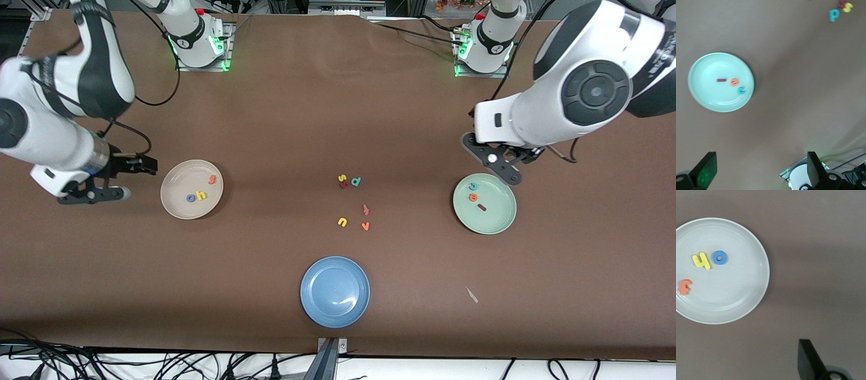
Is my end effector aligned on the beige plate at <736, 292> inside 50 millimetres? Return a boolean.
True
Project the fingertip-to-beige plate at <736, 292> vector onto the approach axis: how long is it in millimeters? Roughly is fine. Digits only.
266
